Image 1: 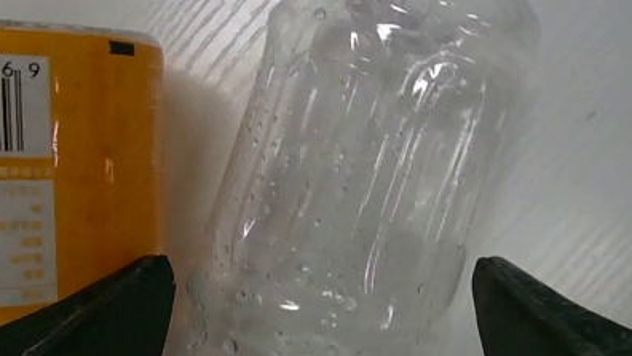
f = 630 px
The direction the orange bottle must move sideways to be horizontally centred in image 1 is right.
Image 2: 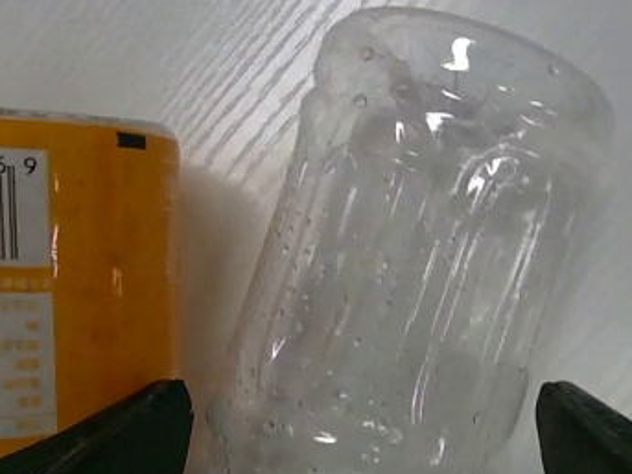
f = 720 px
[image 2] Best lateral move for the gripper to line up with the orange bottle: left.
